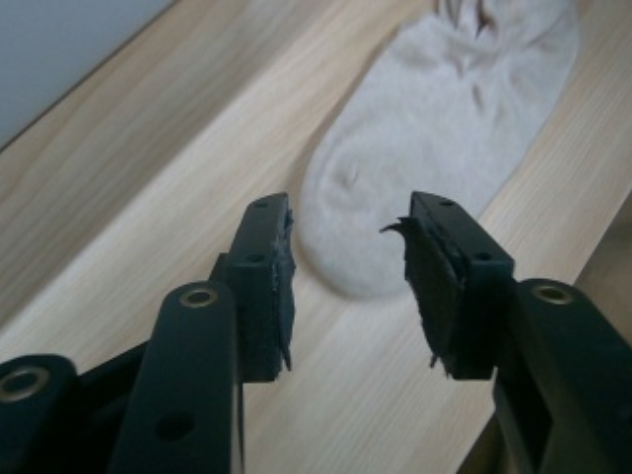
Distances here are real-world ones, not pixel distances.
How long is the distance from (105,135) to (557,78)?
0.224 metres

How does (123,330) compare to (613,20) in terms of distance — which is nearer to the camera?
(123,330)

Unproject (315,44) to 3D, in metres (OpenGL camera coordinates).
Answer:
(0.000, 0.088, -0.194)

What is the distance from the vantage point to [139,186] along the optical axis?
16.7cm

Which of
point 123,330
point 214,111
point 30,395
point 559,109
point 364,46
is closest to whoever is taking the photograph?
point 30,395

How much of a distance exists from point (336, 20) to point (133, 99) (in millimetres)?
98

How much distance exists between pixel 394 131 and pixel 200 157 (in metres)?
0.088

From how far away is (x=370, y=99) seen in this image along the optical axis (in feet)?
0.645

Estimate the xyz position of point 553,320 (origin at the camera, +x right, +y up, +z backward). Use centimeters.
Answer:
(3.8, -1.3, -6.7)

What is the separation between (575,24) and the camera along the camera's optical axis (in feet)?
0.771

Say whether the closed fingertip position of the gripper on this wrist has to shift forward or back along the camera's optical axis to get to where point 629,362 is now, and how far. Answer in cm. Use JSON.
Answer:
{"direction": "back", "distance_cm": 5.0}

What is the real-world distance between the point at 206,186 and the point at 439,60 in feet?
0.424

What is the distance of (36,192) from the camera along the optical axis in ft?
0.515

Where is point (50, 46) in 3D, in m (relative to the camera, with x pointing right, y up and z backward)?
(-0.081, 0.058, -0.131)

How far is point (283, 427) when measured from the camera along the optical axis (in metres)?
0.167

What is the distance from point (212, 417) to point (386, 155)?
6.41 inches

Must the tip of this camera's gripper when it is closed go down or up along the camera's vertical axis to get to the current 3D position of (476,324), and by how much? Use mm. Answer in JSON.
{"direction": "down", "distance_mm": 21}

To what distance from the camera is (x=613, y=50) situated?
239 millimetres

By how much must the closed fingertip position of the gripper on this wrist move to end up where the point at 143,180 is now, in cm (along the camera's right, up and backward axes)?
(-7.3, 1.7, -5.9)

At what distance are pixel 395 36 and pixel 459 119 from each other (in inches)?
1.98

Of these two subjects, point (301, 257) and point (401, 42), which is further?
point (401, 42)

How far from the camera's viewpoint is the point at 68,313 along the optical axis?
0.154 metres

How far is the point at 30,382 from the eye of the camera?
0.056 metres

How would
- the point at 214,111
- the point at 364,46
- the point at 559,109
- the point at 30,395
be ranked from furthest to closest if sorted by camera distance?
the point at 559,109 → the point at 364,46 → the point at 214,111 → the point at 30,395

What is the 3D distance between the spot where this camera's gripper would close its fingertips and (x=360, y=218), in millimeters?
81

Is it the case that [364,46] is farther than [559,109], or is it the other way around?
[559,109]

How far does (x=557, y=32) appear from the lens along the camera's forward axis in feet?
0.758
